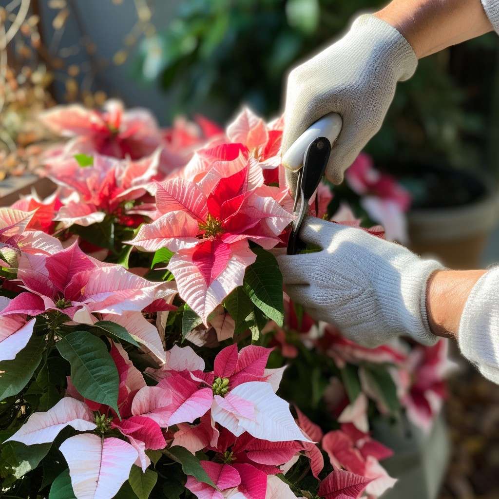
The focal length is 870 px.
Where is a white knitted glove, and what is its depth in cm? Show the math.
Location: (346, 90)
Edge pixels: (288, 182), (393, 28)
Size in pixels = √((393 - 288)² + (182 - 28)²) = 186 px
Actual size ≈ 19.5 cm
Distance = focal length · actual size / size in pixels = 870 · 19.5 / 186 = 91.2 cm
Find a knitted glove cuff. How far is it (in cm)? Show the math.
Location: (408, 297)
Edge pixels: (406, 254), (413, 338)
Size in pixels = √((413 - 406)² + (338 - 254)²) = 84 px
Actual size ≈ 8.0 cm
Distance = focal length · actual size / size in pixels = 870 · 8.0 / 84 = 82.9 cm
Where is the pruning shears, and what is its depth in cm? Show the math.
Location: (310, 168)
Edge pixels: (288, 253), (324, 117)
Size in pixels = √((324 - 288)² + (253 - 117)²) = 141 px
Actual size ≈ 13.7 cm
Distance = focal length · actual size / size in pixels = 870 · 13.7 / 141 = 84.5 cm
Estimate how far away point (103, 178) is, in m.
0.944
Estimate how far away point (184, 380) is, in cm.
76.3
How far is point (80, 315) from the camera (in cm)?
73.1
